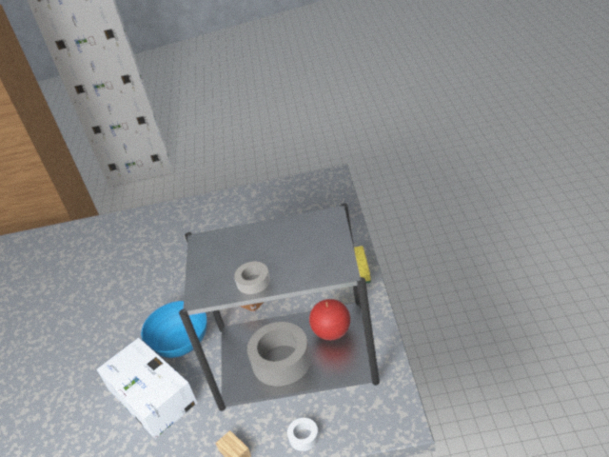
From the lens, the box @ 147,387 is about 117.1 cm away.
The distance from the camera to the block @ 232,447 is 109.6 cm.
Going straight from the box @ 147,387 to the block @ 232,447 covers 19.6 cm.
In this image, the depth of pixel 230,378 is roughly 122.9 cm.
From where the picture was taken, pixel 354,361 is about 121.5 cm away.
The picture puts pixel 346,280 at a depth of 102.2 cm.
